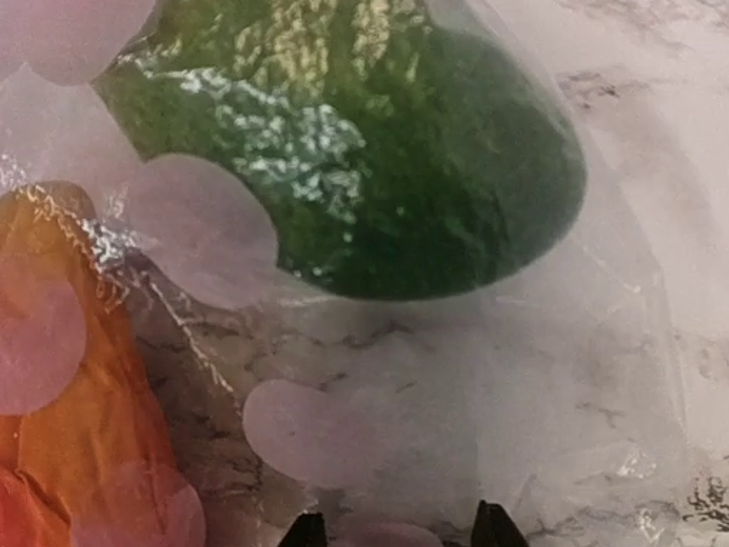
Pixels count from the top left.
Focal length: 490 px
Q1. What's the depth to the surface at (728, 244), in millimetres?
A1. 97 millimetres

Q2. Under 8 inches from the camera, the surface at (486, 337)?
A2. yes

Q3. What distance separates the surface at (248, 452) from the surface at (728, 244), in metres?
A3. 0.124 metres

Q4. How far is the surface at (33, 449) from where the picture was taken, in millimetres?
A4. 62 millimetres

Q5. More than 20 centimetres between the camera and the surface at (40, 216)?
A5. no

